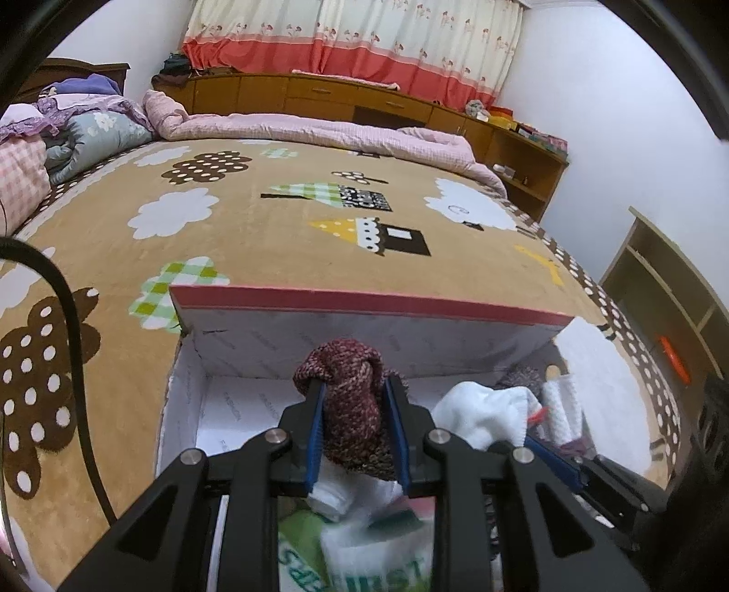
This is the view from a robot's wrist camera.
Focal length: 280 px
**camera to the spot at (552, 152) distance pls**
1.293 meters

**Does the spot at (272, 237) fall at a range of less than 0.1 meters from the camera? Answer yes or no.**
no

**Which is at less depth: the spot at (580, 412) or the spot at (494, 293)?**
the spot at (580, 412)

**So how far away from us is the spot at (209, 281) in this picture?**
0.268 meters

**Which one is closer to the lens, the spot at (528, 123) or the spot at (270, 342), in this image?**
the spot at (270, 342)

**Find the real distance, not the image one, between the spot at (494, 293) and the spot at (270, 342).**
0.310 meters

